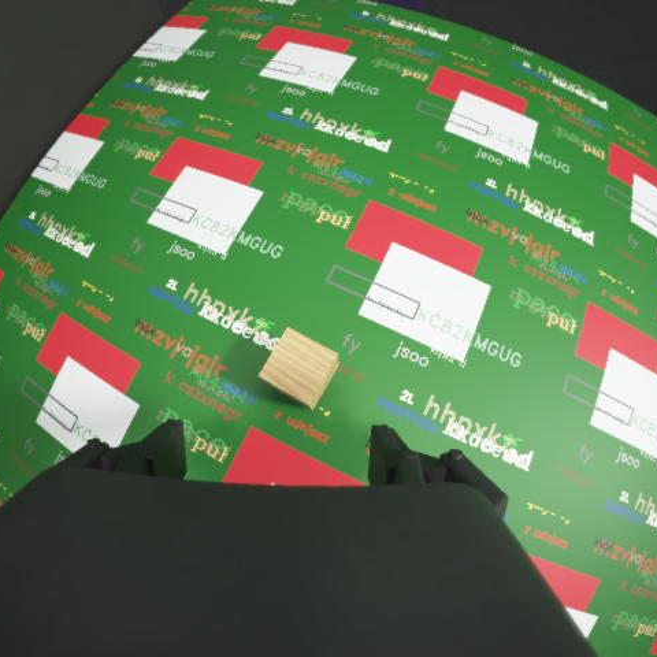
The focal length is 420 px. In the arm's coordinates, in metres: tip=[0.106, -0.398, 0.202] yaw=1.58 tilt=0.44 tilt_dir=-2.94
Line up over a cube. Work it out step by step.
Cube: pixel (300, 368)
Where the gripper would land: (306, 450)
Error right in the picture: about -0.002 m
Error up in the picture: about 0.049 m
Picture right, in the arm's axes = (cos(yaw), sin(yaw)) = (cos(1.58), sin(1.58)) = (-0.009, 1.000)
Picture up, in the arm's axes = (-sin(yaw), cos(yaw)) = (-1.000, -0.009)
Move = error right * picture right + error up * picture up = -0.002 * (-0.009, 1.000) + 0.049 * (-1.000, -0.009) = (-0.049, -0.002) m
New position = tip + move = (0.106, -0.398) + (-0.049, -0.002) = (0.057, -0.400) m
Distance to move = sqrt((-0.049)^2 + (-0.002)^2) = 0.049 m
Lined up before moving (within 0.02 m)? 0.049 >= 0.02, so no
